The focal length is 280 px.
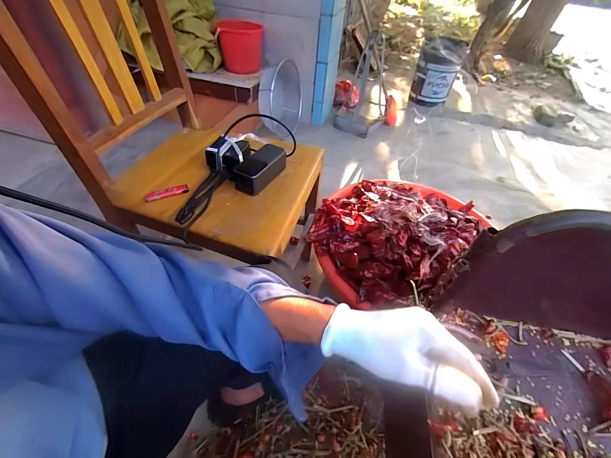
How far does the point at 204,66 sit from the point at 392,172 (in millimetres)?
1123

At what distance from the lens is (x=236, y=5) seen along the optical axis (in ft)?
4.944

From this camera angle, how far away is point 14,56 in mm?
391

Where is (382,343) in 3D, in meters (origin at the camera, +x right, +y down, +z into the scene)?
(0.071, 0.105, 0.258)

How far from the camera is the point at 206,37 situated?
4.433 ft

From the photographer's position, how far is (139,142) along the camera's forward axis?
1.444 metres

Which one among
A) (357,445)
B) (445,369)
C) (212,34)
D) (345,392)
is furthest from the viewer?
(212,34)

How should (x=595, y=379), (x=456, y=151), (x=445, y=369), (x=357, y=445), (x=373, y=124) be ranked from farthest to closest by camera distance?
(x=373, y=124), (x=456, y=151), (x=357, y=445), (x=595, y=379), (x=445, y=369)

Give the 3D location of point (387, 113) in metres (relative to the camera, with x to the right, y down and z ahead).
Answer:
(0.528, -0.743, 1.809)

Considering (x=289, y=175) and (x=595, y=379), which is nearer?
(x=595, y=379)

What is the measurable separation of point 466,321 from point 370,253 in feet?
0.962

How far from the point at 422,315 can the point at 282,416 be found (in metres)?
0.534

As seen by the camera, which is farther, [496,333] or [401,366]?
[496,333]

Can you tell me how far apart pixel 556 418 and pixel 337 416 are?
44.0 cm

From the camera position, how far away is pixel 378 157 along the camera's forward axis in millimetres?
1565

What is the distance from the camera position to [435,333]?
0.829 ft

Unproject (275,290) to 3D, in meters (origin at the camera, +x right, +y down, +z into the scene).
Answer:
(-0.033, 0.069, 0.313)

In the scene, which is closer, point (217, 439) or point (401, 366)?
point (401, 366)

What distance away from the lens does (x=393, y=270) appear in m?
0.684

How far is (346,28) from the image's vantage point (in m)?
2.114

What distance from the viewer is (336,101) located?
6.246 feet

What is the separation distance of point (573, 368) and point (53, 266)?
2.044ft

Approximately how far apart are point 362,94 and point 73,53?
1841 mm
